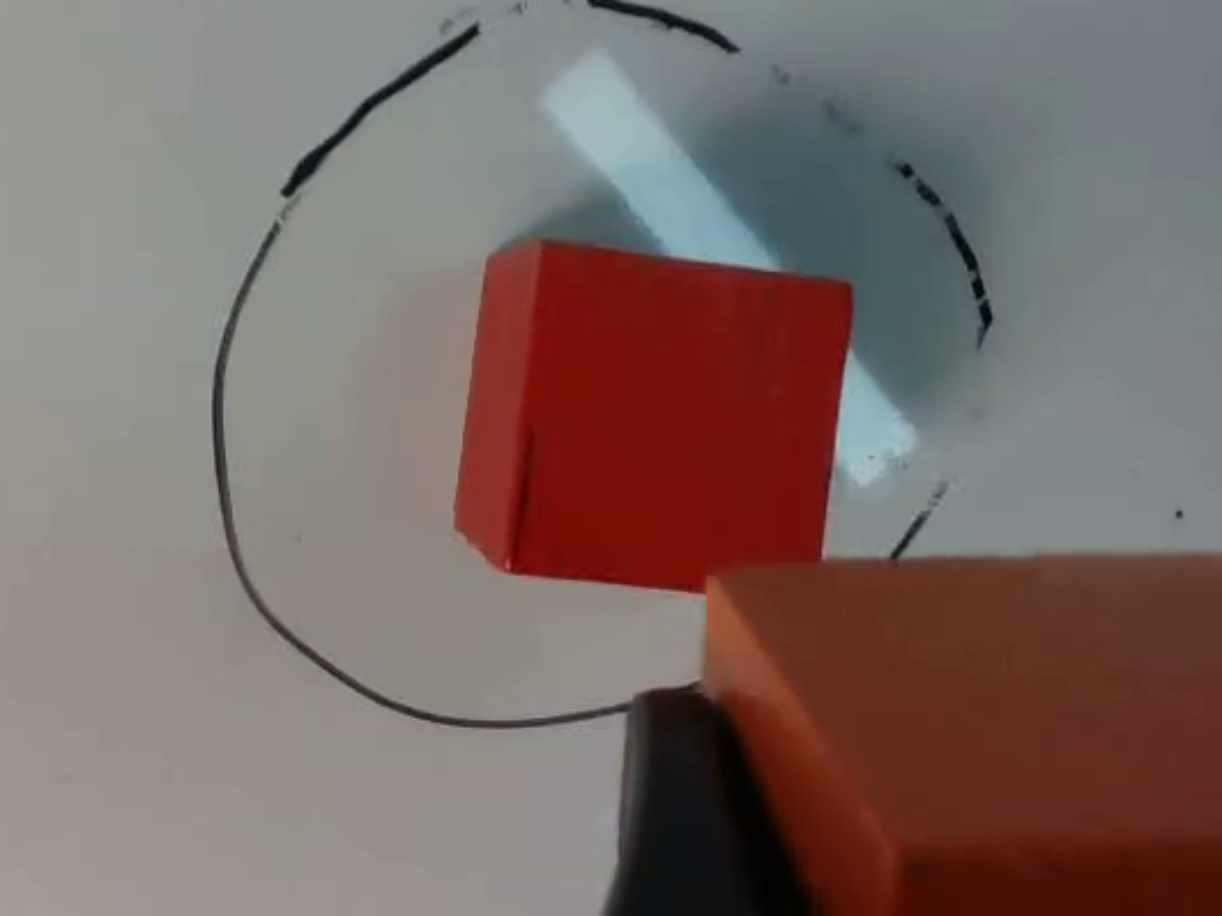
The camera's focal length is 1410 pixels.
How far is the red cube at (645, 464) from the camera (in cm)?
20.9
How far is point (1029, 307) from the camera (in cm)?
27.7
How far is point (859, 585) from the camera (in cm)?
11.4
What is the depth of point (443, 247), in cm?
25.8
